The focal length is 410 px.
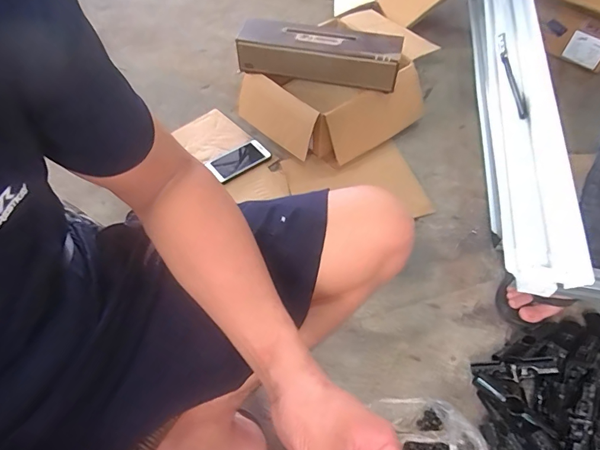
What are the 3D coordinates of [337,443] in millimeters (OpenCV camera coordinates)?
(27, 157, 295)

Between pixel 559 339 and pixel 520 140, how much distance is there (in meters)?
0.40

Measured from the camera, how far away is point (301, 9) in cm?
159.7

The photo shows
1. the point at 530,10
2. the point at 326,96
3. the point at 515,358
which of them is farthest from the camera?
the point at 530,10

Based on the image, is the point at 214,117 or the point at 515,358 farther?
the point at 214,117

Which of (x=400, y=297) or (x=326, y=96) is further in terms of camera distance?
(x=326, y=96)

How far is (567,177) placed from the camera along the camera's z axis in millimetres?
755

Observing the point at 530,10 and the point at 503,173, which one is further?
the point at 530,10

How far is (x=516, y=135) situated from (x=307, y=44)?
1.709 feet

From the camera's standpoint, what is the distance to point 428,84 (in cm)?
125.5

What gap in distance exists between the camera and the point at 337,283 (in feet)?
1.61

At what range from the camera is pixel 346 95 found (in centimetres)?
102.4

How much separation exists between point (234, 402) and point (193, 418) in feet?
0.19

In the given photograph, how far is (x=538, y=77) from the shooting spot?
3.251ft

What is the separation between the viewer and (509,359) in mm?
722

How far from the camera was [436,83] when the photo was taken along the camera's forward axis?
1243 mm

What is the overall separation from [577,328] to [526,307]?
0.328ft

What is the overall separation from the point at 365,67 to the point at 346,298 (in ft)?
2.16

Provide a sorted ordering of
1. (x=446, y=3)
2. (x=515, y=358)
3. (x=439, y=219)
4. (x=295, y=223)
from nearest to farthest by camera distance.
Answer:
1. (x=295, y=223)
2. (x=515, y=358)
3. (x=439, y=219)
4. (x=446, y=3)

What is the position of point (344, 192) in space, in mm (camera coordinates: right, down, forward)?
(56, -41, 519)

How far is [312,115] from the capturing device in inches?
38.81

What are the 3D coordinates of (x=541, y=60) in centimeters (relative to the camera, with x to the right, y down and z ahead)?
(59.5, -40.7, 101.5)

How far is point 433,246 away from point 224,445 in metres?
0.57
